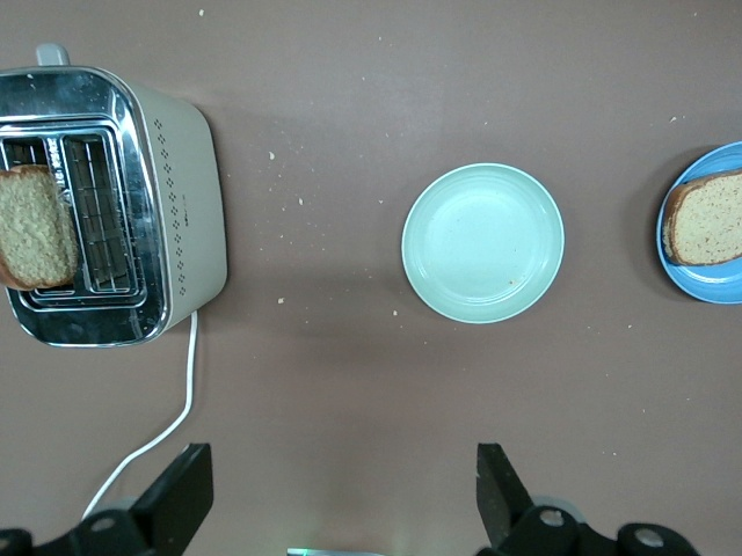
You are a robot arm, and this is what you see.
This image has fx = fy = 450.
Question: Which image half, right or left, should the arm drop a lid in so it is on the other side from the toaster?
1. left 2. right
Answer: 2.

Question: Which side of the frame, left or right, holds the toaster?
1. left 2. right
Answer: 1.

